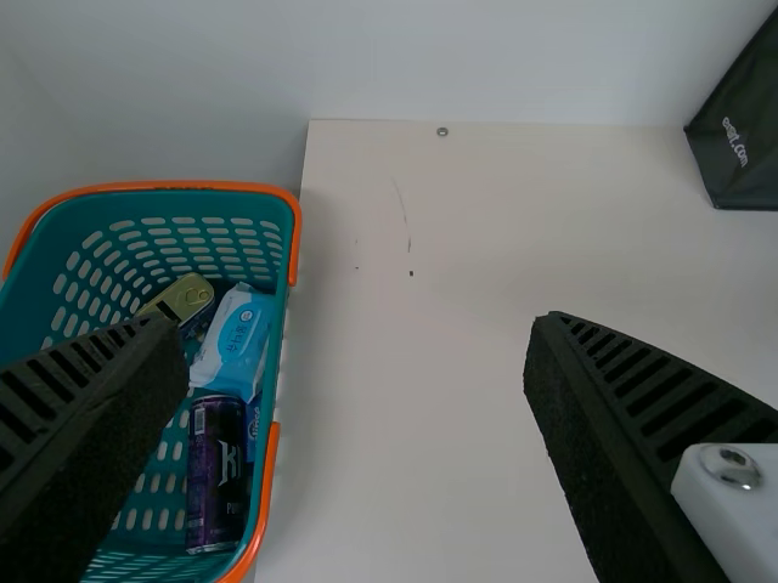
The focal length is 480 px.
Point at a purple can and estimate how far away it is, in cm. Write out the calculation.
Location: (215, 474)
Edges: (214, 551), (222, 394)
Size in pixels = sqrt((222 - 214)**2 + (551 - 394)**2) = 157 px
Physical size ~ 15.5 cm
Depth = focal length * physical size / size in pixels = 480 * 15.5 / 157 = 47.4 cm
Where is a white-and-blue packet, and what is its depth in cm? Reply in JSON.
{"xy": [236, 346], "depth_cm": 55.5}
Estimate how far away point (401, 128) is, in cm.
59.5
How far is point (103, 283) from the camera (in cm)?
53.7
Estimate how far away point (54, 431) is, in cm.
7.5
